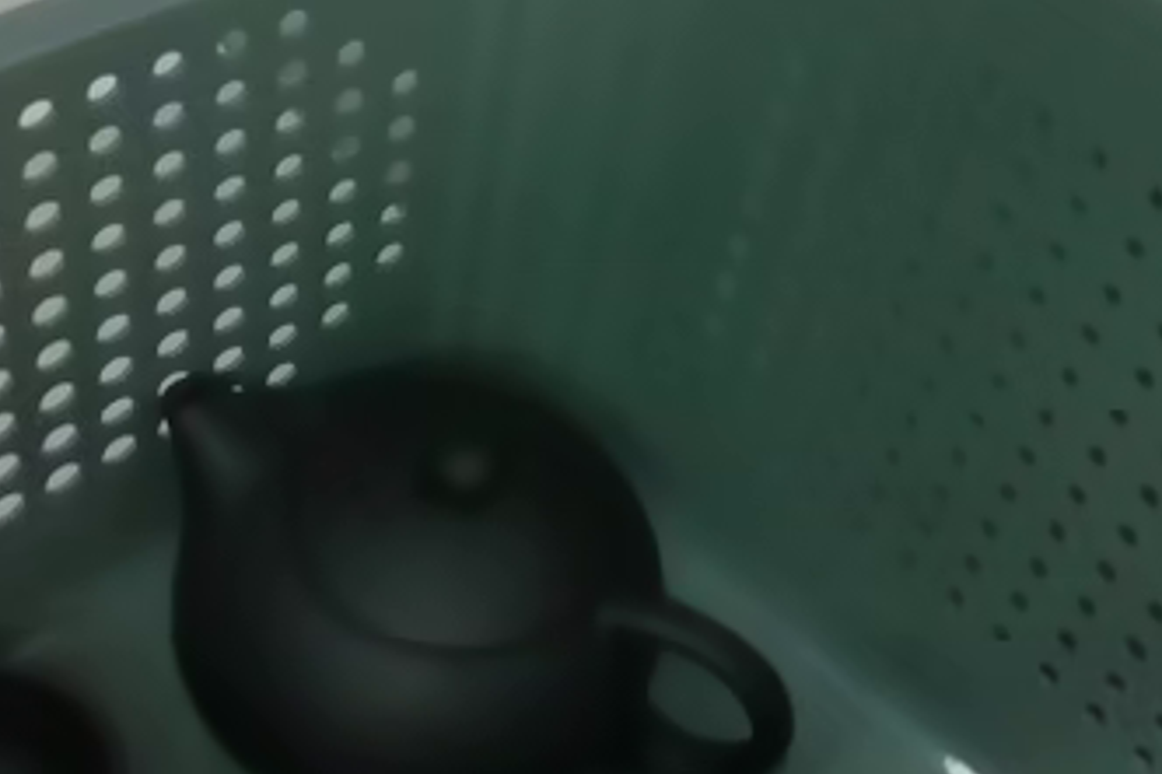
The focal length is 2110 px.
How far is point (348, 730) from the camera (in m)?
0.33
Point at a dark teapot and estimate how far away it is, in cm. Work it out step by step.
Pixel: (425, 621)
Edges: (178, 609), (664, 584)
Span in the image = √((664 - 178)² + (609 - 584)²) = 487 px
True span ≈ 8.0 cm
Depth = focal length · true span / span in the image = 2110 · 8.0 / 487 = 34.7 cm
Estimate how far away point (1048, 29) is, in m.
0.30
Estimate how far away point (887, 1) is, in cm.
31.9
